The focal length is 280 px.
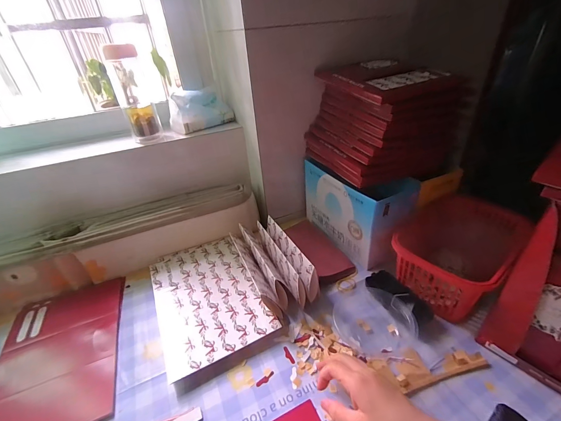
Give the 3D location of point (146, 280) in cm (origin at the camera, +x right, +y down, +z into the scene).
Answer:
(-27.6, 14.3, 57.1)

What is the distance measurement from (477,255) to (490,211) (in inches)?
3.39

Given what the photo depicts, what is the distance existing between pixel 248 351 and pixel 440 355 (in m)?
0.28

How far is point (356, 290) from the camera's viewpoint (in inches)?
20.01

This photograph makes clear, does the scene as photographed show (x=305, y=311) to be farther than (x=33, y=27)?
No

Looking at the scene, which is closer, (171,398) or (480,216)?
(171,398)

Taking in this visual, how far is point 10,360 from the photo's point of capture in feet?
1.42

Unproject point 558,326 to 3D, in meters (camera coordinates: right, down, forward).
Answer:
(0.318, 0.133, 0.318)

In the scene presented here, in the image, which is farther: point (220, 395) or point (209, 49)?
point (209, 49)

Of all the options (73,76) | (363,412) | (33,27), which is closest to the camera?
(363,412)

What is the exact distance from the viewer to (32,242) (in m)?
0.52

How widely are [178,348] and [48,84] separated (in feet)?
2.86

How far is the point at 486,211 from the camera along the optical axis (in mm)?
523

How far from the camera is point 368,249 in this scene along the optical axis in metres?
0.52

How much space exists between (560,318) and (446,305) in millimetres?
136

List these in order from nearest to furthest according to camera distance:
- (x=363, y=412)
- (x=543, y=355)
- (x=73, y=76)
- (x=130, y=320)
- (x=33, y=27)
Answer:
(x=363, y=412)
(x=543, y=355)
(x=130, y=320)
(x=33, y=27)
(x=73, y=76)

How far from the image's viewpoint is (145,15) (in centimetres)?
82.8

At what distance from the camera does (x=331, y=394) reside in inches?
14.47

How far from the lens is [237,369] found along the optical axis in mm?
409

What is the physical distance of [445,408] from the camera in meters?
0.35

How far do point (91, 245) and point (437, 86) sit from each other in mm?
698

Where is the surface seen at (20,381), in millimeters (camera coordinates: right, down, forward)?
(-398, 263, 425)

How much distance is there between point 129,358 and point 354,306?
0.37 metres
